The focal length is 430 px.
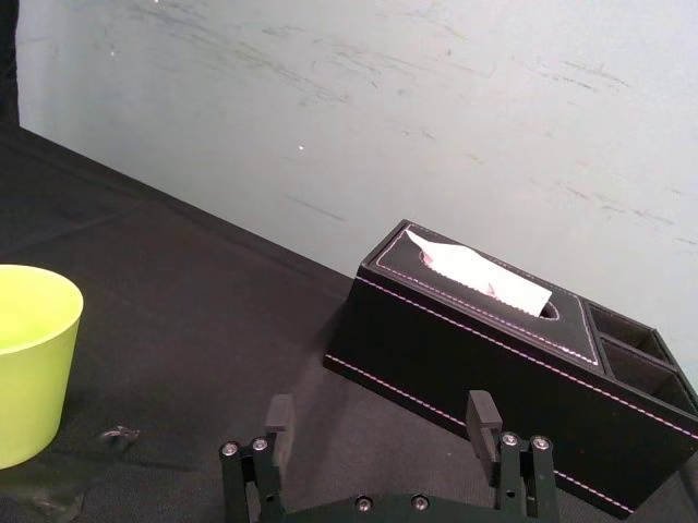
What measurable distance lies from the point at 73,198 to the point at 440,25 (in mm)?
504

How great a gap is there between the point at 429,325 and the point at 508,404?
0.255 feet

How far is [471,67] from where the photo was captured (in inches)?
23.12

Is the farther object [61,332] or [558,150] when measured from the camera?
[558,150]

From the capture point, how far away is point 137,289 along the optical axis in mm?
347

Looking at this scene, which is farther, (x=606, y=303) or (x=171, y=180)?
(x=171, y=180)

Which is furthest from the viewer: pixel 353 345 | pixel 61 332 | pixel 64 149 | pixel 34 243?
pixel 64 149

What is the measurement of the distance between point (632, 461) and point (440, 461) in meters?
0.124

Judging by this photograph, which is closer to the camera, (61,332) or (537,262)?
(61,332)

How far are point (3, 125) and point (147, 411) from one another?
497 millimetres

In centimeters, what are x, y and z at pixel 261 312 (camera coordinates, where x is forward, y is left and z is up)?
(37.1, 8.0, -3.8)

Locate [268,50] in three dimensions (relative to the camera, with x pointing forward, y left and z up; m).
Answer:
(0.672, 0.133, 0.343)

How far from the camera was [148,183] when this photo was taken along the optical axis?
0.843 meters

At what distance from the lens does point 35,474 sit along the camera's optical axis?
0.206 metres

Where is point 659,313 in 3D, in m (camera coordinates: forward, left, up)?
(0.616, -0.443, -0.065)

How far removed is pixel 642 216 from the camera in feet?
1.900

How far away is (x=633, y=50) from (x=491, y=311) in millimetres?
452

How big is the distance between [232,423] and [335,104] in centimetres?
53.6

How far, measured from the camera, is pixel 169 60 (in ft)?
2.411

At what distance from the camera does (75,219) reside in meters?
0.404

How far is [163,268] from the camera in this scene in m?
0.380

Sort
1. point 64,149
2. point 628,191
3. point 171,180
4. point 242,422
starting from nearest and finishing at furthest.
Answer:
1. point 242,422
2. point 64,149
3. point 628,191
4. point 171,180

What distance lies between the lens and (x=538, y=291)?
1.030 feet
